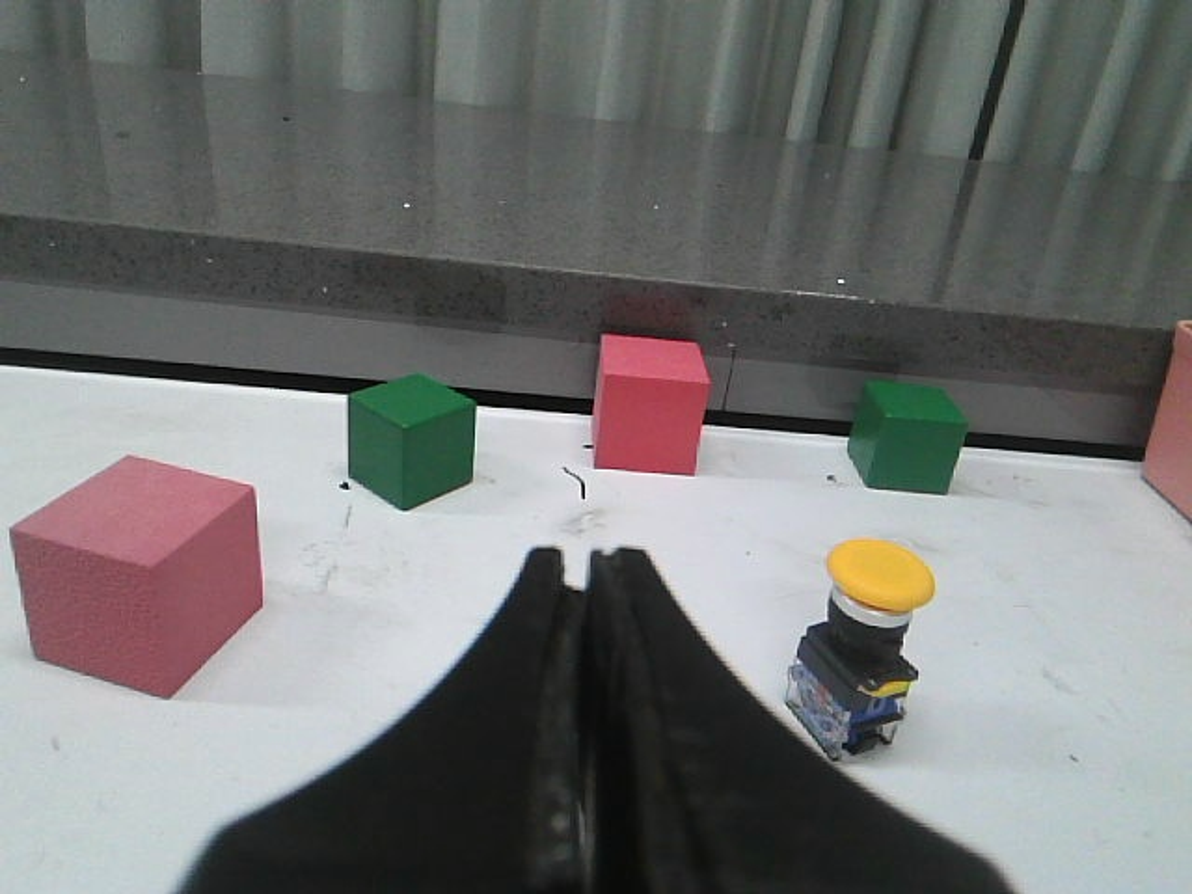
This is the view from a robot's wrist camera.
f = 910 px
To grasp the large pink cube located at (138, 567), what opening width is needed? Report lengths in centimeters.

9.3 cm

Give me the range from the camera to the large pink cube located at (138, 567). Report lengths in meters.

0.314 m

